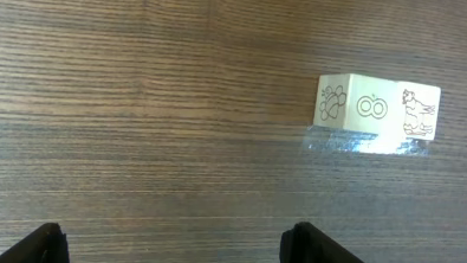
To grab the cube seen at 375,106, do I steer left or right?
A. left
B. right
B
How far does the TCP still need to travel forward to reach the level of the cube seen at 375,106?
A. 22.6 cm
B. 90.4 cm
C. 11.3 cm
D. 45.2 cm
C
